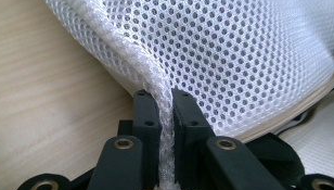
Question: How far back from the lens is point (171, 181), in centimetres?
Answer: Approximately 9.2 centimetres.

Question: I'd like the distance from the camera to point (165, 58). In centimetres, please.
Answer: Maybe 14.0 centimetres.

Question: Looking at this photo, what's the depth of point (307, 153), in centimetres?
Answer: The depth is 21.2 centimetres.

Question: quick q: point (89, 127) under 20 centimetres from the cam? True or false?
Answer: true

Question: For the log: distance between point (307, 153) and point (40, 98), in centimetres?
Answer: Straight line: 22.5 centimetres.

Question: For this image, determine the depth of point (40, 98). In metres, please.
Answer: 0.165 metres from the camera.

